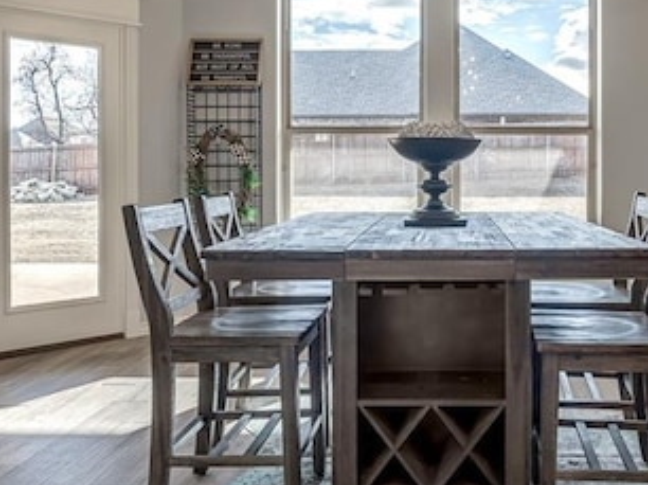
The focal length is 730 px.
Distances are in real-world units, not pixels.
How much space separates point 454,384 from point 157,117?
3.36 meters

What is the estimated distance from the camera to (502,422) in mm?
2243

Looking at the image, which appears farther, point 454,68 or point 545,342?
point 454,68

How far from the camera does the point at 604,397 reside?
3413 millimetres

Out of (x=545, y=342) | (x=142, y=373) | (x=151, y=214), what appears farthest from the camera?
(x=142, y=373)

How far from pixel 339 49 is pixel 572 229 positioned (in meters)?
2.88

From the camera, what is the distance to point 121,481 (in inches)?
109

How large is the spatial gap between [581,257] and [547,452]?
0.56 meters

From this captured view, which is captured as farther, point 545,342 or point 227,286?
point 227,286

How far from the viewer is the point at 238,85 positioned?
4960 millimetres

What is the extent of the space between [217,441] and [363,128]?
8.88ft

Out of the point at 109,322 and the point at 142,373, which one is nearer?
the point at 142,373

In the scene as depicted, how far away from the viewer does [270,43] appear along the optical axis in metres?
4.94

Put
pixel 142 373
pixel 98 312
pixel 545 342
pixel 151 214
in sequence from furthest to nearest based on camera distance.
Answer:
pixel 98 312
pixel 142 373
pixel 151 214
pixel 545 342

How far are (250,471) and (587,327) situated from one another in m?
1.33

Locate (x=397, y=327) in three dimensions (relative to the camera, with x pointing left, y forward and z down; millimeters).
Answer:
(-251, 2457, 281)

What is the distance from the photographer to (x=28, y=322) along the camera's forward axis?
468 centimetres

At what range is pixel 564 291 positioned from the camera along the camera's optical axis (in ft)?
9.35

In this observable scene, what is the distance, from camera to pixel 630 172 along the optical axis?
462 cm

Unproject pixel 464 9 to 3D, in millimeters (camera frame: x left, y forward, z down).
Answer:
(-960, 4800, -1591)

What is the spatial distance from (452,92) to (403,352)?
2.80 metres

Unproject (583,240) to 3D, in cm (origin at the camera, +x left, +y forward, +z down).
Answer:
(-80, 215, 0)

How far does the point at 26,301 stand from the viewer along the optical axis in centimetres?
468
